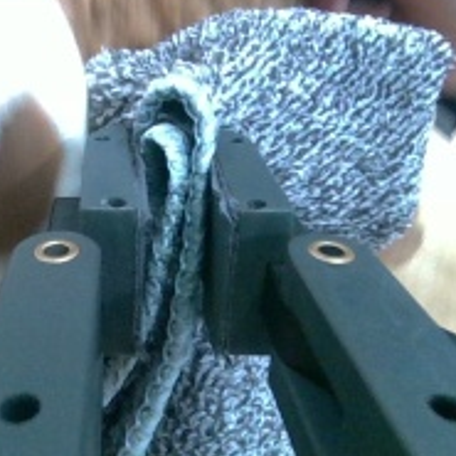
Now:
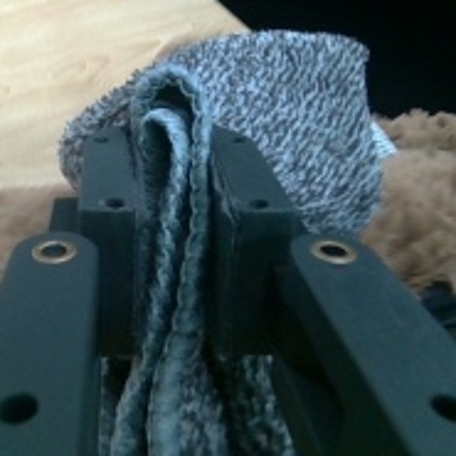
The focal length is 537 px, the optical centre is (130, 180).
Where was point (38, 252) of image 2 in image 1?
on the gripper
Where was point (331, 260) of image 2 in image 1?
on the gripper
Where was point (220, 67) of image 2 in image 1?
moved
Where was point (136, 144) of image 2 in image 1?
on the gripper
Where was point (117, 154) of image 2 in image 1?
on the gripper
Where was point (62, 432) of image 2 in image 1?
on the gripper
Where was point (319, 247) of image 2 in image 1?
on the gripper
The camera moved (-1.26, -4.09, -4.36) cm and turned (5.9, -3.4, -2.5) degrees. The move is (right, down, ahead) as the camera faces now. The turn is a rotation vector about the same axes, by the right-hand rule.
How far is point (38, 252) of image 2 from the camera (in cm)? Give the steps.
Match in image 1: it moves with the camera, so can't triangulate
Depth by eye ≈ 7.6 cm
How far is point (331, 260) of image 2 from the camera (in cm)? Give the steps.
Match in image 1: it moves with the camera, so can't triangulate
Depth by eye ≈ 7.3 cm
